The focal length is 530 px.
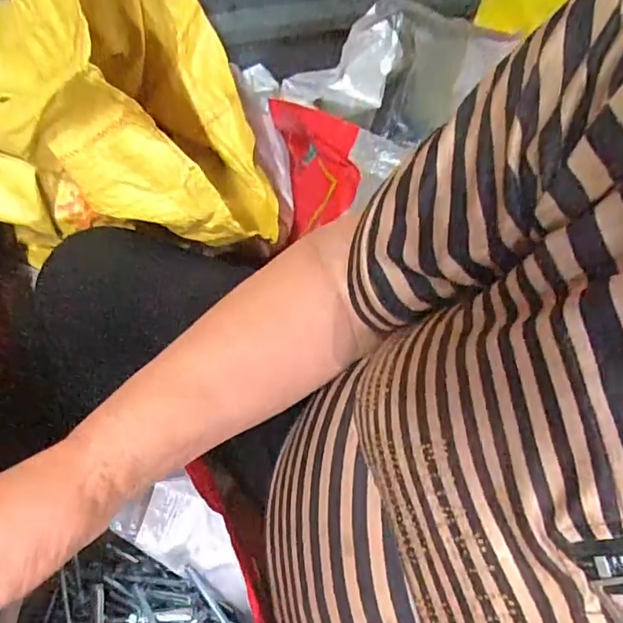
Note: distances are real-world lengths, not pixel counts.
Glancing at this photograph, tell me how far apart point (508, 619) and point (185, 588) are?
0.347 metres

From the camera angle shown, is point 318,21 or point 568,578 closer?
point 568,578

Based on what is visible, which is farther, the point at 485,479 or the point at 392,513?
the point at 392,513

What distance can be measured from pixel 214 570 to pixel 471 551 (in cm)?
32.4

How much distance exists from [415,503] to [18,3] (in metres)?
0.391

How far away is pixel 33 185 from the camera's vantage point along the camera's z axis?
44.3 cm

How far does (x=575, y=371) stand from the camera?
0.182 metres

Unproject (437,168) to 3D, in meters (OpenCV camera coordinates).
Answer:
(0.056, -0.064, 0.266)

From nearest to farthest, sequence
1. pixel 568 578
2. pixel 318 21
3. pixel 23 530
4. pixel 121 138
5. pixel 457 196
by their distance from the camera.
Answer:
pixel 568 578
pixel 23 530
pixel 457 196
pixel 121 138
pixel 318 21

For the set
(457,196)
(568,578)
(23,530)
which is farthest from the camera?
(457,196)

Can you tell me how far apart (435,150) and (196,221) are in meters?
0.214

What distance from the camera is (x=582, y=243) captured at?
0.627ft

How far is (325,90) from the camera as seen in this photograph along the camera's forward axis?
2.355 ft

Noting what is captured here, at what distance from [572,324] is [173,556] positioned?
38.3cm

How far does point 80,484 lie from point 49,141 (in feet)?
0.889

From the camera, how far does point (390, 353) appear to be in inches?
10.48

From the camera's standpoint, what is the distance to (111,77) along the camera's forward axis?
519mm

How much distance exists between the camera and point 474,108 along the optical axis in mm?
265

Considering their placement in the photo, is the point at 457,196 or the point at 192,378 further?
the point at 192,378

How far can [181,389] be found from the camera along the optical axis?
27.0cm

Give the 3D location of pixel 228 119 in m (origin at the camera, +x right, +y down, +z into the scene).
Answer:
(-0.088, -0.186, 0.547)

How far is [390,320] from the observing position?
27.4cm

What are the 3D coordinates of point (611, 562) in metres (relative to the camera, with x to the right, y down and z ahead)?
(0.094, 0.081, 0.170)
